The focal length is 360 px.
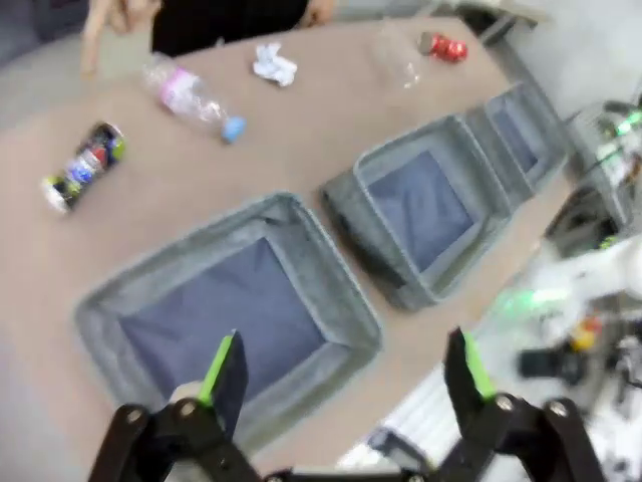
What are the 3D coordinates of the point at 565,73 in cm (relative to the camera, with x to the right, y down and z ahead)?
(228.6, -165.1, 265.7)

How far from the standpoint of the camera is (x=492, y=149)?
63.8 centimetres

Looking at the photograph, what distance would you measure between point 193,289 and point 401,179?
1.189 ft

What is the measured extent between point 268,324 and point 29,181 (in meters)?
0.361

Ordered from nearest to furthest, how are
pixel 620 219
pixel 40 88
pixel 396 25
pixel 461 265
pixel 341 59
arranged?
pixel 461 265 → pixel 341 59 → pixel 396 25 → pixel 40 88 → pixel 620 219

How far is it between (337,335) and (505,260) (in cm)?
38.7

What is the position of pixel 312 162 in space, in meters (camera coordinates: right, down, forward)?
(-0.019, -0.123, 0.520)

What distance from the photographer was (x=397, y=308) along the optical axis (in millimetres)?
516

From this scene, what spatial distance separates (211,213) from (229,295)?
0.348 feet

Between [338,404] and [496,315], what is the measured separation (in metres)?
0.525

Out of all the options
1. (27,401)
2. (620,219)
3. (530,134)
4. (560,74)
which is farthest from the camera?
(560,74)

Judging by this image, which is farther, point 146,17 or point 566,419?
point 146,17

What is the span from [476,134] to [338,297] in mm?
443

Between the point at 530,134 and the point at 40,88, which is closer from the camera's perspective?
the point at 530,134

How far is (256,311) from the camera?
42.8 centimetres

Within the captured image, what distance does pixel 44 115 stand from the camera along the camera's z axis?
36.4cm

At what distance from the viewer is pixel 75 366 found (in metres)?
0.328

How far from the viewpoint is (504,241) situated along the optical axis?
0.653 m

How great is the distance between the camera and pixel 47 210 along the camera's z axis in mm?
350

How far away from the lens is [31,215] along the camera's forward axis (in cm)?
33.9

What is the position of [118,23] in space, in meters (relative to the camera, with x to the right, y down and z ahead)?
(-0.232, -0.250, 0.306)

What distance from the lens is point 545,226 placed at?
0.735 m

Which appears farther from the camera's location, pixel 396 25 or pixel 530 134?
pixel 530 134
